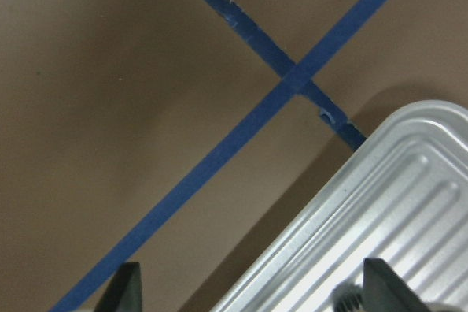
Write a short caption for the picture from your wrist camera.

A ridged silver tray rests on a brown surface marked with crossing blue lines.

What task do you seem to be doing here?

Possibly reaching into or over a metal tray

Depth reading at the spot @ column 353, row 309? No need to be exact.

Approx. 0.18 m

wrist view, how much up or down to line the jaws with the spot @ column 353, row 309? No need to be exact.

0.03 m down

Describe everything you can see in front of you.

A brown surface fills most of the view, crossed by dark blue lines that meet near the top. A silvery, ridged metal tray with a rounded corner sits at the lower right. Dark shapes, likely parts of the gripper, poke in along the bottom edge.

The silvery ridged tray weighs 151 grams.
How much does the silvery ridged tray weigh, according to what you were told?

151 grams

